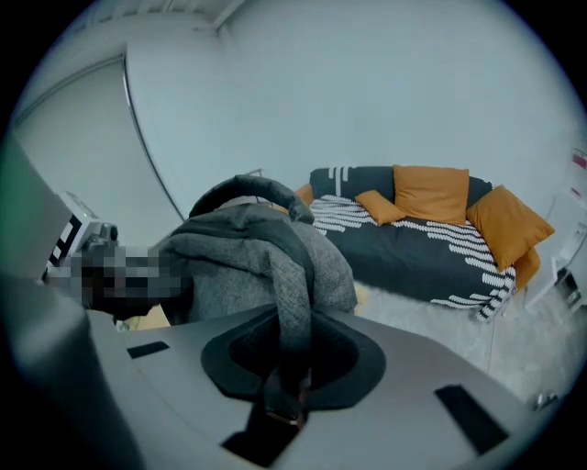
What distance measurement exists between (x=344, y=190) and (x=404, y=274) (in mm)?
951

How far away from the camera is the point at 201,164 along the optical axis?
1223 mm

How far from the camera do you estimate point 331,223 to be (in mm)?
1078

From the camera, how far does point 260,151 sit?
175.8cm

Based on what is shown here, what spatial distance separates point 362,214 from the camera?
1.059 m

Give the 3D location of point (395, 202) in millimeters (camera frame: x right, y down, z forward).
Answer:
(868, -283, 1012)

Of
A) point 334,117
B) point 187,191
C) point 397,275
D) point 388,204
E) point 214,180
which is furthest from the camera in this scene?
point 214,180

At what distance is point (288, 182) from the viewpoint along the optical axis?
182.6 cm

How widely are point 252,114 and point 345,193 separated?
61.47 inches

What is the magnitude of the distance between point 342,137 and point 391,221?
912 millimetres

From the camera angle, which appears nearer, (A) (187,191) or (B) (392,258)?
(B) (392,258)

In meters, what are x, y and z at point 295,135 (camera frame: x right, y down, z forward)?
(0.026, -1.132, 1.374)

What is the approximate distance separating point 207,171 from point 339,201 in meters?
1.447

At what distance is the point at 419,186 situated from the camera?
806mm

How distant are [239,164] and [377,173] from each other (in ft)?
5.088

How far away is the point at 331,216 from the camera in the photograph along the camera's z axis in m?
1.162

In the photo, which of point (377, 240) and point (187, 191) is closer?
point (377, 240)

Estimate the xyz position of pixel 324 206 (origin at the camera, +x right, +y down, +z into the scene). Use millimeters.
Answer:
(309, -298, 1365)

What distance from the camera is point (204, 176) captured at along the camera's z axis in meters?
1.280

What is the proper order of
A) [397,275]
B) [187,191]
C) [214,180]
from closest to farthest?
[397,275] → [187,191] → [214,180]

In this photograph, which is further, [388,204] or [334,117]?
[334,117]

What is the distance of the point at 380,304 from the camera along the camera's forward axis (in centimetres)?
81.1

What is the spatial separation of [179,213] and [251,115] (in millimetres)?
1532
